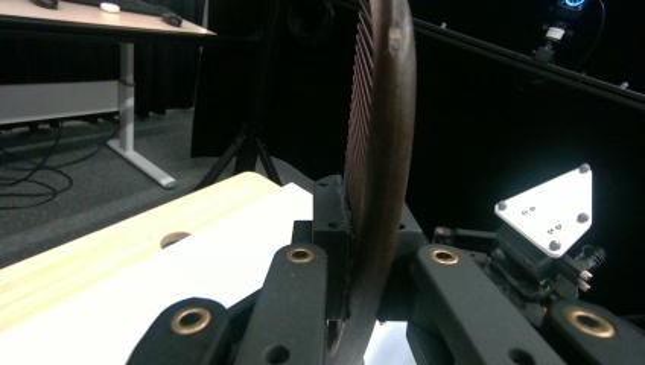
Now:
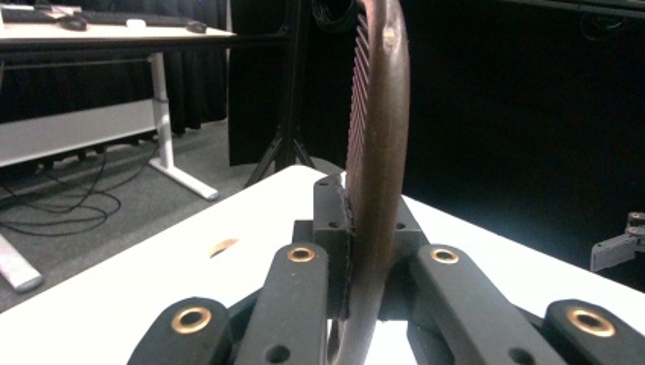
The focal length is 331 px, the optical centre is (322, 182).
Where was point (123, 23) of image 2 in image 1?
[97, 5]
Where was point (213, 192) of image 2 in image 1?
[171, 180]
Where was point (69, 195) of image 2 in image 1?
[15, 167]
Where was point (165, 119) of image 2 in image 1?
[129, 102]
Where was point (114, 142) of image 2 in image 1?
[71, 118]
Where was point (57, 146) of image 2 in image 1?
[7, 117]
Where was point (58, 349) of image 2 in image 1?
[22, 312]
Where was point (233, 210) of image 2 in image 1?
[186, 207]
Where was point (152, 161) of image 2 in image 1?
[111, 143]
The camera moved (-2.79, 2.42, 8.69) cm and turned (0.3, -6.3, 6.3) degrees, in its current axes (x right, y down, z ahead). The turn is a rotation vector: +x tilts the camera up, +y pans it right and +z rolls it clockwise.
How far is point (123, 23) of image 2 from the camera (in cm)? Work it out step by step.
Same point in image 1: (97, 5)
Lens distortion: small
Corrected for the turn = (97, 5) rotated by (-0.3, 6.3, -6.3) degrees = (131, 41)
Disparity in y = 41 − 23 = 18 px
Pixels from centre = 41 − 182 = -141 px
Depth = (focal length × move down − pixels from centre × move ahead) ÷ disparity = (331 × 2.42 − (-141) × 8.69) ÷ 18 = (801.02 − (-1225.29)) ÷ 18 = 2026.31 ÷ 18 = 112.6 cm
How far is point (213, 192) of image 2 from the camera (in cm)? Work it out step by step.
Same point in image 1: (171, 180)
Lens distortion: small
Corrected for the turn = (171, 180) rotated by (-0.3, 6.3, -6.3) degrees = (214, 196)
Disparity in y = 196 − 192 = 4 px, too small to triangulate
Estimated depth ≈ 156.5 cm
